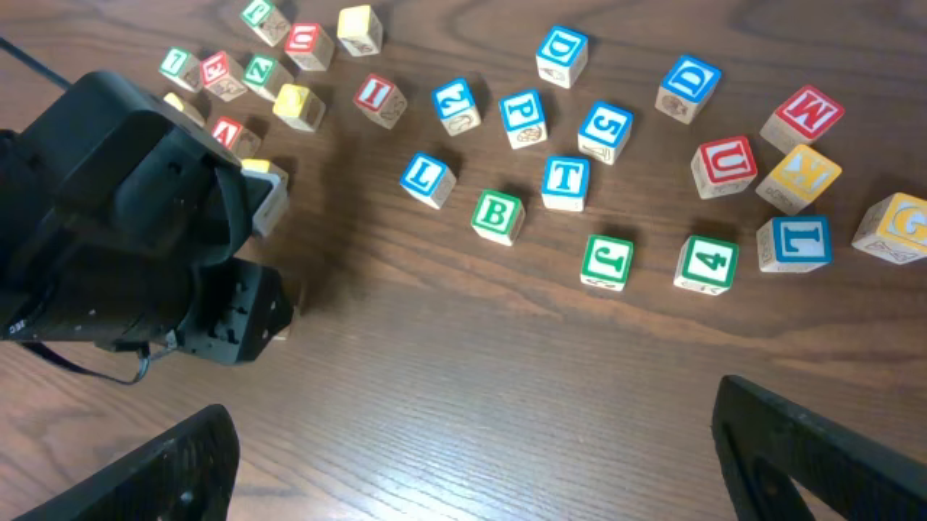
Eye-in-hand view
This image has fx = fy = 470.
Compute the displacement from the fingertips to the pale block at (365, 48) in the end-effector frame.
Answer: 9.0 centimeters to the left, 6.8 centimeters up and 40.6 centimeters forward
how far ahead of the gripper tips is the green block at (610, 252) along its axis
Answer: 22.1 centimeters
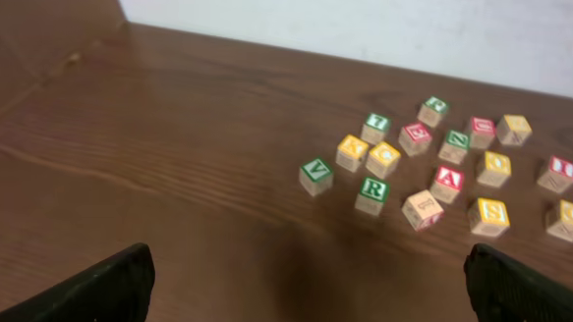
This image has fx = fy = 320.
how far ahead of the gripper tips is the green block at (434, 103) along its axis
Answer: 38.0 centimeters
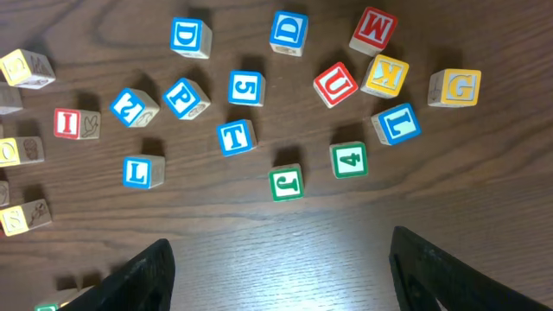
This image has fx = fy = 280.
how far ahead of the gripper tips is the green-lettered cube at (348, 154) along its axis
Answer: 16.4 centimeters
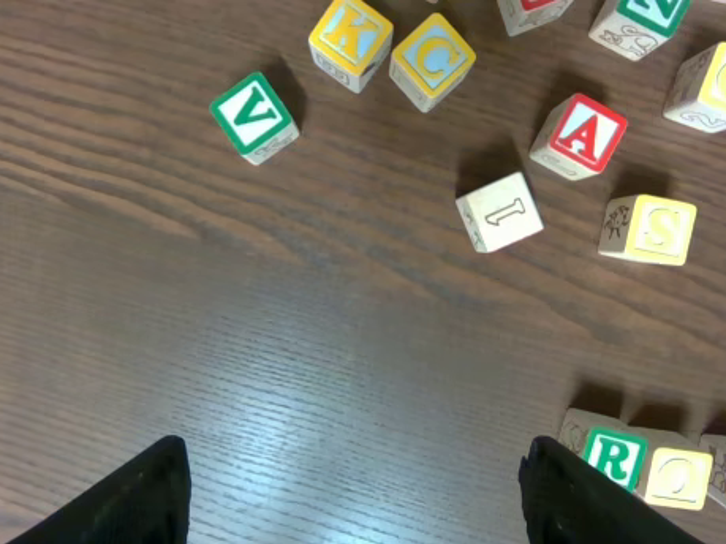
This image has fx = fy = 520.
how far ahead of the gripper tips is the pale block at (497, 207) along its axis
Answer: 16.6 centimeters
